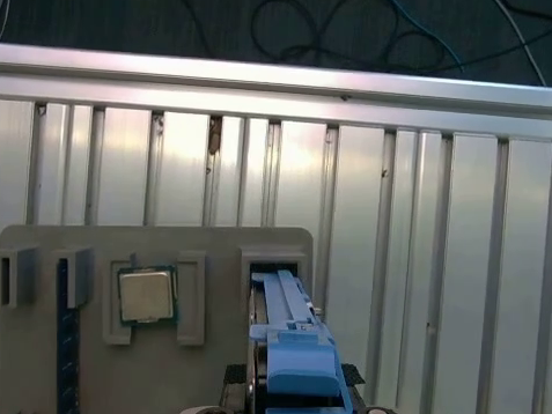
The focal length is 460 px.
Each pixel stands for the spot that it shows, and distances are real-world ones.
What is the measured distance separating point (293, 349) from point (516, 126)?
0.274 metres

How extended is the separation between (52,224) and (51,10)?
104.5cm

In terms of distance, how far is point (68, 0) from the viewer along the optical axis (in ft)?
3.688

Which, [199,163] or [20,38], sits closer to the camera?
[199,163]

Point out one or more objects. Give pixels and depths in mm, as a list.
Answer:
- disk (289, 369): 118 mm

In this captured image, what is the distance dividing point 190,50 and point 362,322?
3.244ft

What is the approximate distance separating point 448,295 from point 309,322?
0.663 ft

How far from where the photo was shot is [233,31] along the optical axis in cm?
114.9

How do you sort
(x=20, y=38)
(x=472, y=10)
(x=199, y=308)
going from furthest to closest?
(x=472, y=10) → (x=20, y=38) → (x=199, y=308)

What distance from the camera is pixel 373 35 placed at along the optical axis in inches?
46.11

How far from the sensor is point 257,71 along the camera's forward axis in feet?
1.027

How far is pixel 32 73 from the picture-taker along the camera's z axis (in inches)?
12.10

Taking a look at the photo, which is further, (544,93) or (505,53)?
(505,53)

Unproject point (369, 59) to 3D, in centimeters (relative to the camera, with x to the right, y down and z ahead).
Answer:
(23.7, -37.4, 117.1)

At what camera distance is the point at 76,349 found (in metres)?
0.296

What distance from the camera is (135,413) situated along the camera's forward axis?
0.299m

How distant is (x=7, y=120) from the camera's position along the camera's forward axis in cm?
30.4

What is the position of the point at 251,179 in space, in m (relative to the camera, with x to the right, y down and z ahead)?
(-0.017, -0.019, 0.314)
